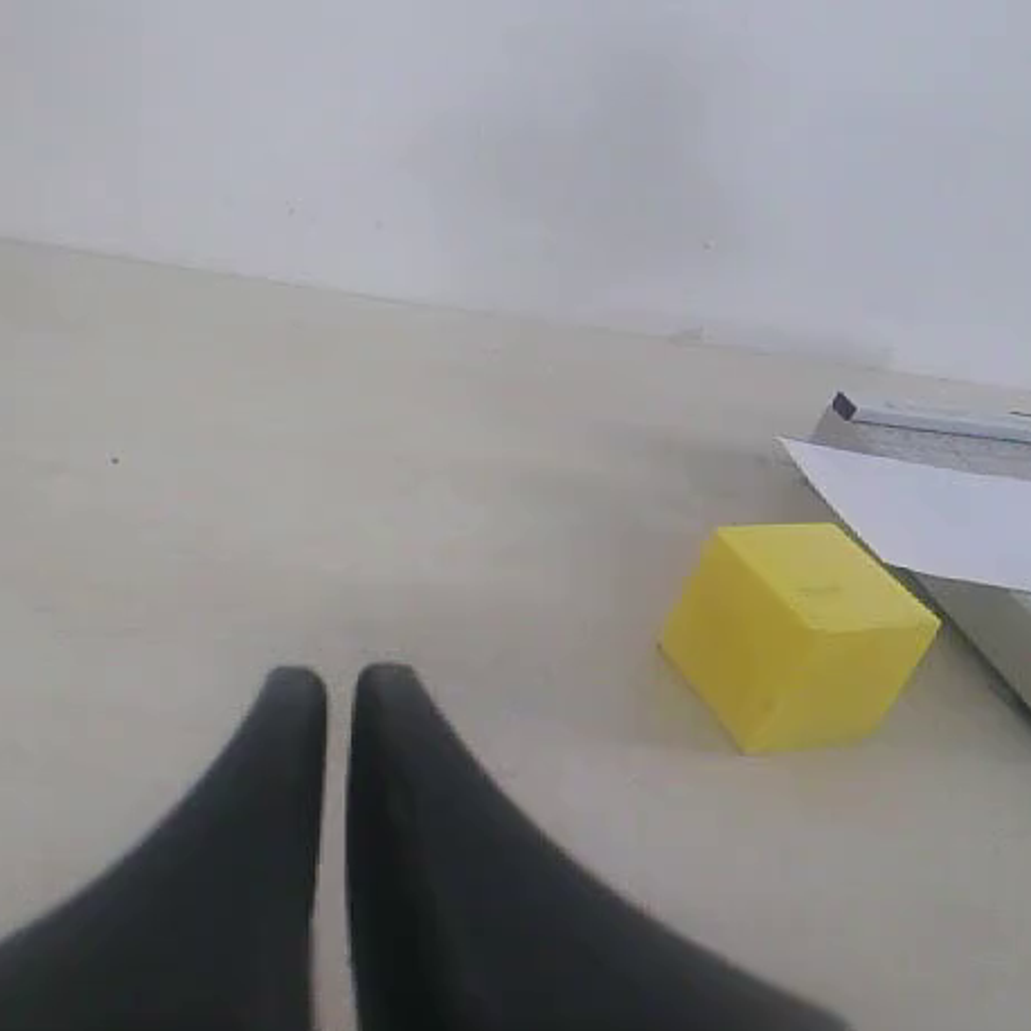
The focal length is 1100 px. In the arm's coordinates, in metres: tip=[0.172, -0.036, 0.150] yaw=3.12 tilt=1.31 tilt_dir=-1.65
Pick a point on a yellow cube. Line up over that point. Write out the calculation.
Yellow cube: pixel (791, 631)
Going straight down, the gripper lands: below the image
Offset right in the image ≈ 0.181 m
Offset up in the image ≈ 0.208 m
Image right, in the arm's axes = (cos(yaw), sin(yaw)) = (cos(3.12), sin(3.12)) = (-1.000, 0.022)
Image up, in the arm's axes = (-sin(yaw), cos(yaw)) = (-0.022, -1.000)
Move = offset right * image right + offset up * image up = 0.181 * (-1.000, 0.022) + 0.208 * (-0.022, -1.000) = (-0.186, -0.204) m
New position = tip + move = (0.172, -0.036) + (-0.186, -0.204) = (-0.014, -0.240) m
Distance to move = sqrt((-0.186)^2 + (-0.204)^2) = 0.276 m
Lined up already (within 0.02 m)? 0.276 >= 0.02, so no
